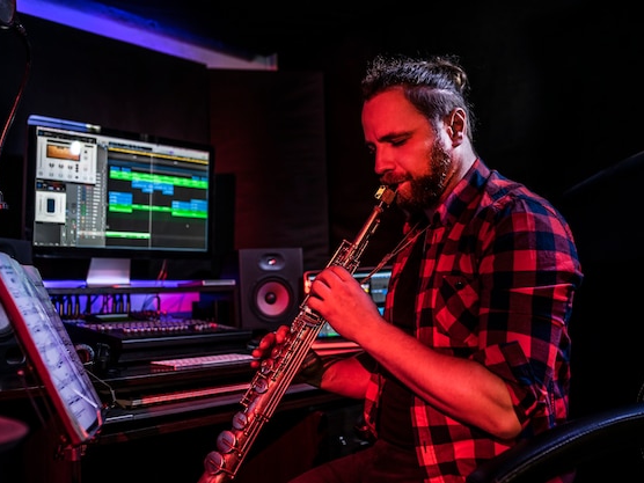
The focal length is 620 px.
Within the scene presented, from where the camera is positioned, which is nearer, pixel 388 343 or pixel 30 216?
pixel 388 343

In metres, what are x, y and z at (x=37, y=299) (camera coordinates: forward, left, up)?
(1.23, 0.57, -0.12)

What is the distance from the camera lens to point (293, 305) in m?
2.49

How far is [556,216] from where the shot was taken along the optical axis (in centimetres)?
138

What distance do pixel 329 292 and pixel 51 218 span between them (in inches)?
45.7

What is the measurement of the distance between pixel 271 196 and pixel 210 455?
1.64 meters

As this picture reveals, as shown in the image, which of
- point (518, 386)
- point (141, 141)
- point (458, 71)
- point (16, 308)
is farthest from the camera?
point (141, 141)

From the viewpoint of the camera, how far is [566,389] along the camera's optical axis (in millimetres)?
1376

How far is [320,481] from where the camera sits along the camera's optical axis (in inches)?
62.8

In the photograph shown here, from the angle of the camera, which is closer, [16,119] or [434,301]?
[434,301]

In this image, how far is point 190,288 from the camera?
2.28 meters

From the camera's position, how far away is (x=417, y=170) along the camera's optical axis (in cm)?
157

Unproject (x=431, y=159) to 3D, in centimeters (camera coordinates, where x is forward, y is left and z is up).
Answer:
(156, -28, 21)

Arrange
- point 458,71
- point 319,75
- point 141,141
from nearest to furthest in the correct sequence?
1. point 458,71
2. point 141,141
3. point 319,75

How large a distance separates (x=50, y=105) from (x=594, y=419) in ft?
7.13

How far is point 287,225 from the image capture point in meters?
2.93

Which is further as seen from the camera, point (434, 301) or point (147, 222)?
point (147, 222)

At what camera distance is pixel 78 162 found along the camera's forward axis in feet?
6.98

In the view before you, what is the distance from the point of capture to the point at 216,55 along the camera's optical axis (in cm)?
310

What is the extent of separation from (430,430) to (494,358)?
0.25 meters

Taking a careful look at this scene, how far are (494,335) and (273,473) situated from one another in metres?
1.18

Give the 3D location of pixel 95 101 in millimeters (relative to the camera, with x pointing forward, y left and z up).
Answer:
(2521, 931, 576)

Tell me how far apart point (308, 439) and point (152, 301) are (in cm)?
96
